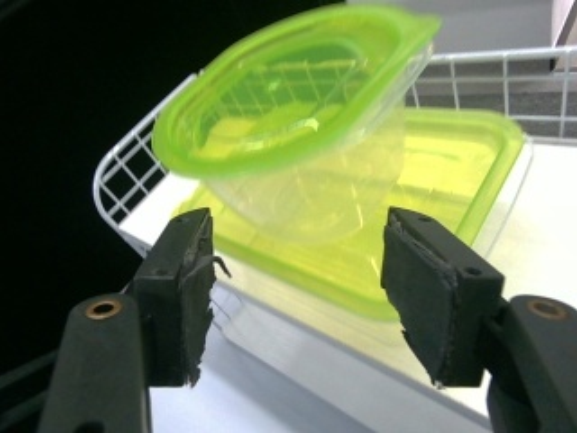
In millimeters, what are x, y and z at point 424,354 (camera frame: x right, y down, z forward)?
(28, 29, 84)

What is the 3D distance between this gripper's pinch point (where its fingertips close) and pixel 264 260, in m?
0.061

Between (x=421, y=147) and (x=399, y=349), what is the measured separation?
0.312ft

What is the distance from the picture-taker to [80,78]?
1.035m

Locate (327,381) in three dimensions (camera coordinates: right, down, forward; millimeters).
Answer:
(35, 153, 365)

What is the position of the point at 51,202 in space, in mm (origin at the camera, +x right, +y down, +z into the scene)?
(-661, -38, 1052)

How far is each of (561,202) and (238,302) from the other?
1.169 ft

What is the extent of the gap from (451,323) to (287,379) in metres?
0.355

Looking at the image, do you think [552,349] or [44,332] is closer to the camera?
[552,349]

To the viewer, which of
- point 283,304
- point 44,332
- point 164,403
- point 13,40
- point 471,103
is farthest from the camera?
point 471,103

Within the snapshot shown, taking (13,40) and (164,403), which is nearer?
(164,403)

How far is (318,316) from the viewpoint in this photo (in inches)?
7.77

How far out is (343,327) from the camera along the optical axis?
0.188m

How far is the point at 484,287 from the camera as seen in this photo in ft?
0.235

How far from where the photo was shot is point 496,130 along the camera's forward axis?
16.9 cm

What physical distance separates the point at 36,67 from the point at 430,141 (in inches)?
42.80

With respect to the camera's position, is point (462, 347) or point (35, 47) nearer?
point (462, 347)

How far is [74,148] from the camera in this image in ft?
3.510

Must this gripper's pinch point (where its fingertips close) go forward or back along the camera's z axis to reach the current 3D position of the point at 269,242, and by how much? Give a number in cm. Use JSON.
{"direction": "forward", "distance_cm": 6.8}

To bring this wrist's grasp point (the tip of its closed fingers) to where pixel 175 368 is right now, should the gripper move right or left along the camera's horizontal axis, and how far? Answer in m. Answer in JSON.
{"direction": "left", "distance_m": 0.025}

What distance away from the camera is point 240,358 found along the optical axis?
0.434 m

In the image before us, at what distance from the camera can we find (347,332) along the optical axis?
18.5 cm

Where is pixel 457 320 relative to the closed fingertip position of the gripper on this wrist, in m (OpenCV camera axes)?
(0.029, 0.013, -0.039)

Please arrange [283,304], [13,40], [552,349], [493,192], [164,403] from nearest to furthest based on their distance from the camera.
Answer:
1. [552,349]
2. [493,192]
3. [283,304]
4. [164,403]
5. [13,40]

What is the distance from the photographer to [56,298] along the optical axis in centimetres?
111.1

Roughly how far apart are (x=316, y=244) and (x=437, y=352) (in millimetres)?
94

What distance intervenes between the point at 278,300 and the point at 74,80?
1077 mm
